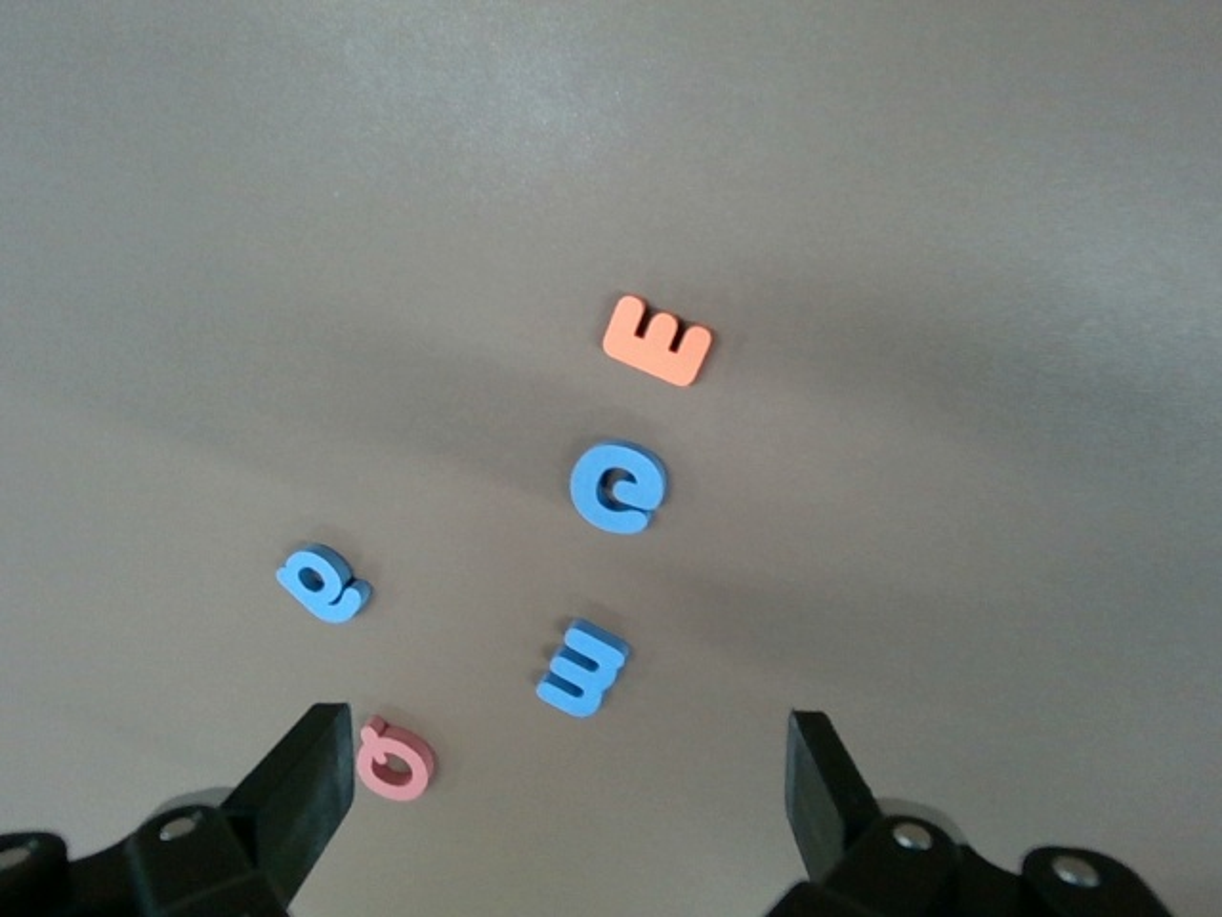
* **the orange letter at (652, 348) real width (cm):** 1.9
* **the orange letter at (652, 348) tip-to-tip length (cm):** 3.2
